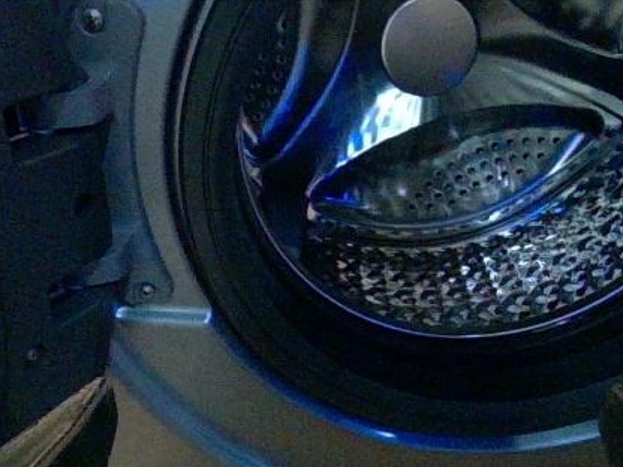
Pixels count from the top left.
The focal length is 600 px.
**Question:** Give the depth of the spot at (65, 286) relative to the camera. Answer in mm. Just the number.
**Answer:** 302

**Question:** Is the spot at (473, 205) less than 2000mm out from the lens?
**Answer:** yes

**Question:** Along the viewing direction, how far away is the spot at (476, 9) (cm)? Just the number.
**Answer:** 67.7

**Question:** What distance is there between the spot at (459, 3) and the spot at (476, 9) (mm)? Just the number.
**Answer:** 28

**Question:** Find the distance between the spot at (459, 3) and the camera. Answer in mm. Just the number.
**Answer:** 661

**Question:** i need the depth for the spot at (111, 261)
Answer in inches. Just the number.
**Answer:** 12.5

